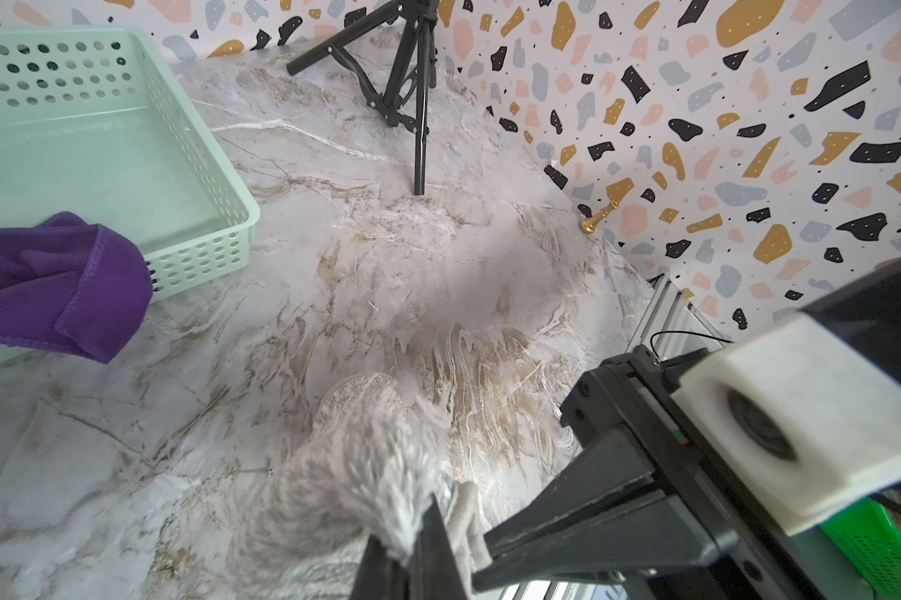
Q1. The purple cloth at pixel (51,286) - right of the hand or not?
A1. No

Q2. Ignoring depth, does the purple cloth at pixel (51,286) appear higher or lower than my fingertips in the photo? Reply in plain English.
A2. The purple cloth at pixel (51,286) is higher in the photo.

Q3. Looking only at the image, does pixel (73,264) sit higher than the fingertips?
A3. Yes.

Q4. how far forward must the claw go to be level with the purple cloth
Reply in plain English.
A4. The approach depth from the fingertips to the purple cloth is about 164 mm.

